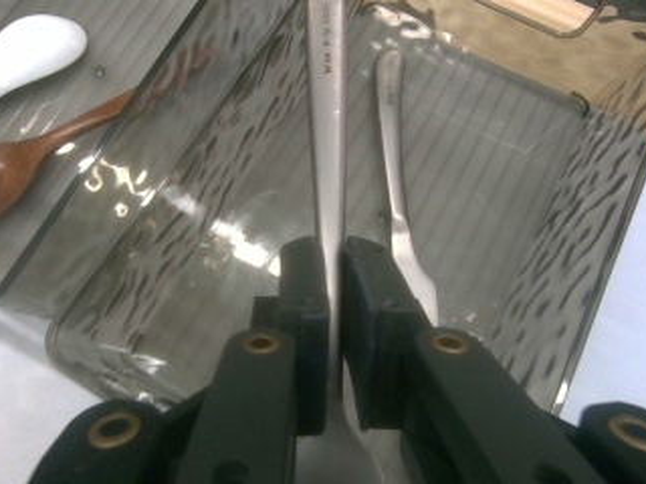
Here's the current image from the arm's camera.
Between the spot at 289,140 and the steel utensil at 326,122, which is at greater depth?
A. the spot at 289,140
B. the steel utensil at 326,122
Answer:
A
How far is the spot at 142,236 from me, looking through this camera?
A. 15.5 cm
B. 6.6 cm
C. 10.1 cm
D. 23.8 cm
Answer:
A
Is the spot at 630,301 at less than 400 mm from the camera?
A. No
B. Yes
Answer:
B
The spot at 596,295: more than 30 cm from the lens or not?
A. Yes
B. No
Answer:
B
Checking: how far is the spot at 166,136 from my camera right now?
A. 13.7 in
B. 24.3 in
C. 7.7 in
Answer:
C
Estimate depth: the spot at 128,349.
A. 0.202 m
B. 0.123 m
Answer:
A
